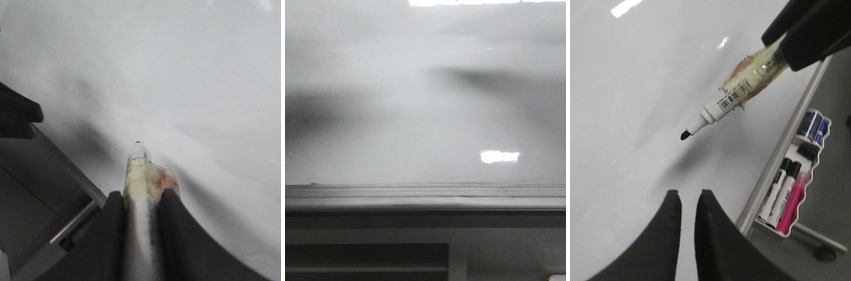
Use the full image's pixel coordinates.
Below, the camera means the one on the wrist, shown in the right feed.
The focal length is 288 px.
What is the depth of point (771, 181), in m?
0.337
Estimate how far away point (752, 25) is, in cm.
32.8
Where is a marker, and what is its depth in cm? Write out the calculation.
Position in the image: (736, 96)
Edge pixels: (682, 140), (780, 50)
Span in pixels = √((780 - 682)² + (140 - 50)²) = 133 px
Actual span ≈ 8.6 cm
Distance from the camera = focal length × actual span / span in pixels = 288 × 8.6 / 133 = 18.6 cm
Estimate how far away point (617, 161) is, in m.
0.202
